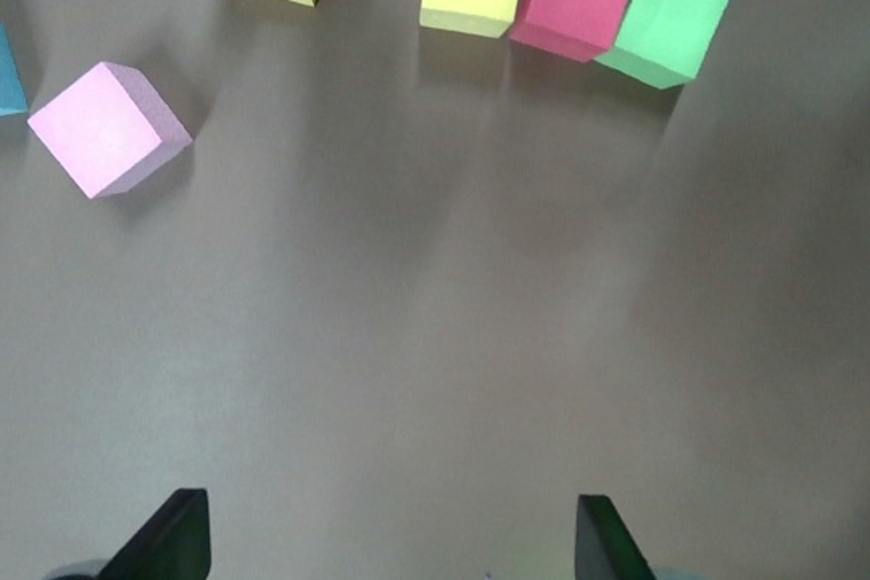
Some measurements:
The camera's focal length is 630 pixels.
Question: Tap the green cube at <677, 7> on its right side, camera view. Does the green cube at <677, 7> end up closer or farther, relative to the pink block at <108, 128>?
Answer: Closer.

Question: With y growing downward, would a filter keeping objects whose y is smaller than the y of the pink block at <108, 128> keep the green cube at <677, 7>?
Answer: Yes.

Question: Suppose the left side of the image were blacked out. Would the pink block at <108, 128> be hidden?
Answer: Yes.

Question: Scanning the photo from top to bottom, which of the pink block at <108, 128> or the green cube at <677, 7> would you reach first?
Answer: The green cube.

